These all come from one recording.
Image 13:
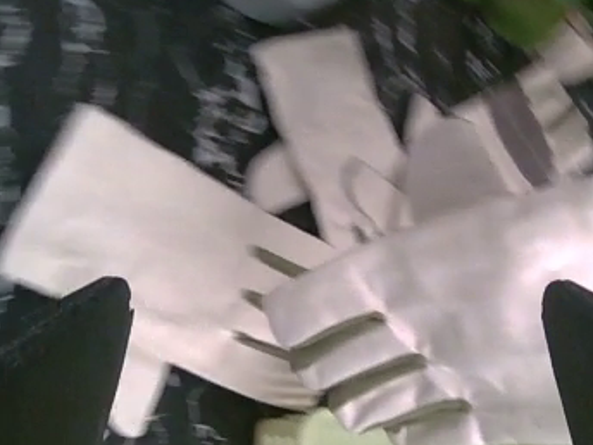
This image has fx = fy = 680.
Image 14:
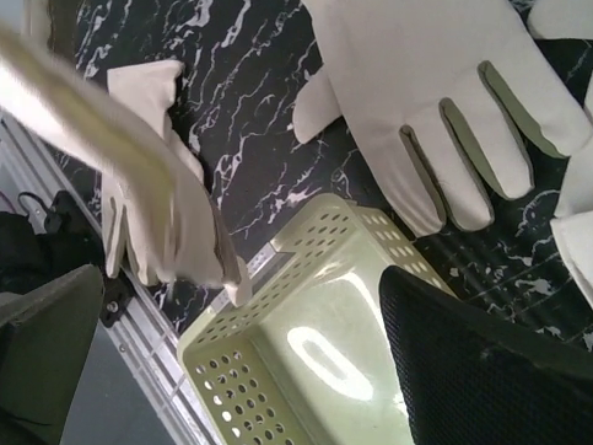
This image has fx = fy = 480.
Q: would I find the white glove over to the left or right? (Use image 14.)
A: right
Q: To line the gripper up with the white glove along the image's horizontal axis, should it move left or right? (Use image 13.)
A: right
